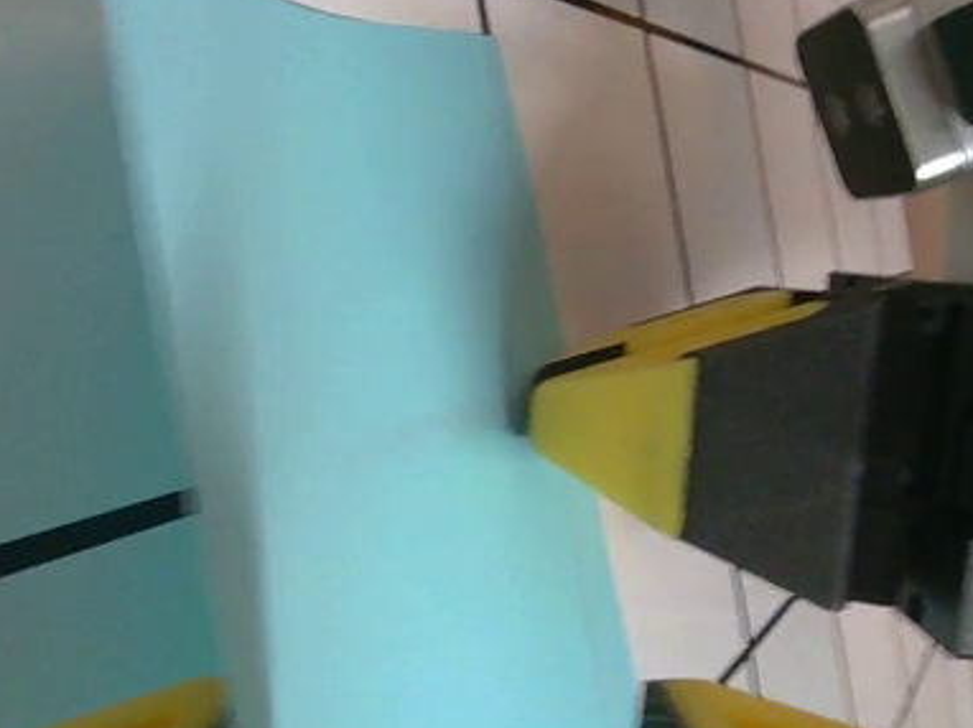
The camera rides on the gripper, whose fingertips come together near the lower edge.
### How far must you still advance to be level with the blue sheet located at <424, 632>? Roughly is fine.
8 cm more.

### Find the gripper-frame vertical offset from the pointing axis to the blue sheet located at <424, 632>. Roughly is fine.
Go 6 cm down.

